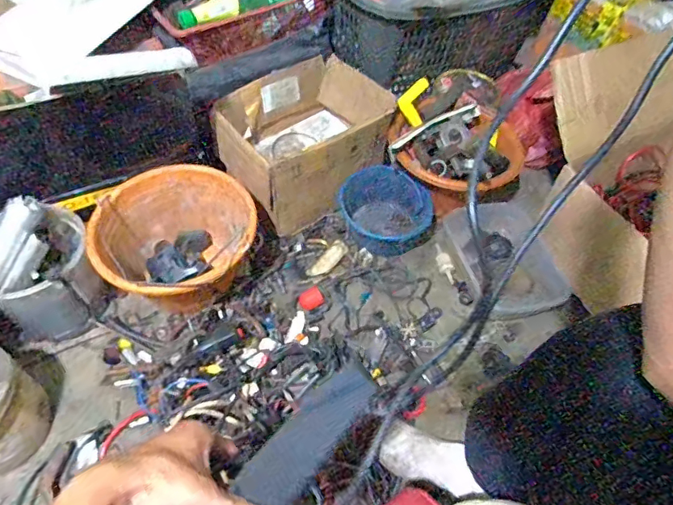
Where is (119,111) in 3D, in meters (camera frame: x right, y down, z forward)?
(-0.354, -0.234, 0.827)

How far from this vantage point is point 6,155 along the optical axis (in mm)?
765

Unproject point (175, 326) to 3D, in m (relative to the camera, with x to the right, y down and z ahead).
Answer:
(-0.275, 0.127, 0.883)

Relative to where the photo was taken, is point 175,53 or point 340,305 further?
point 340,305

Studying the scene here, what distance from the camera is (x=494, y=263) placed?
36.90 inches

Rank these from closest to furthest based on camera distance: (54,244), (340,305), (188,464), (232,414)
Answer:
(188,464) → (232,414) → (54,244) → (340,305)

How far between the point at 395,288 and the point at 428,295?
0.217 feet

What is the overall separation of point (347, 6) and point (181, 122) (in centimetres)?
42.0

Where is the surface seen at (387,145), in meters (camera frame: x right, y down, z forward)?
(0.100, -0.203, 0.933)

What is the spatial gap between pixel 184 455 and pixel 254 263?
1.835 ft

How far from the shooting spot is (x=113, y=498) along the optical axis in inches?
12.65

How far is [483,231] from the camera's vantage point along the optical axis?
38.01 inches

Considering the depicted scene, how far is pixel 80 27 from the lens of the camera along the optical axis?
2.653 ft

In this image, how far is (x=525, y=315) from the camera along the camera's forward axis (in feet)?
2.90

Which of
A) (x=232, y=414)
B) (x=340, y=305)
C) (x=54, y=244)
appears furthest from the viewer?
(x=340, y=305)

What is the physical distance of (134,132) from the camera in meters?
0.85

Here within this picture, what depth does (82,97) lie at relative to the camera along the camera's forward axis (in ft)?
2.61

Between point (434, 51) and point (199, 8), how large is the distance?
1.541 feet

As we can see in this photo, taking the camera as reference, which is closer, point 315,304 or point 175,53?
point 175,53

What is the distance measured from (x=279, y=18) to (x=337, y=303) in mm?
569

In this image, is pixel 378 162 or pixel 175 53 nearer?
pixel 175 53

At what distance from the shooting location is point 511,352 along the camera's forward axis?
0.86 meters

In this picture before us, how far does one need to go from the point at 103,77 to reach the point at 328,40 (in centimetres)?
50.7
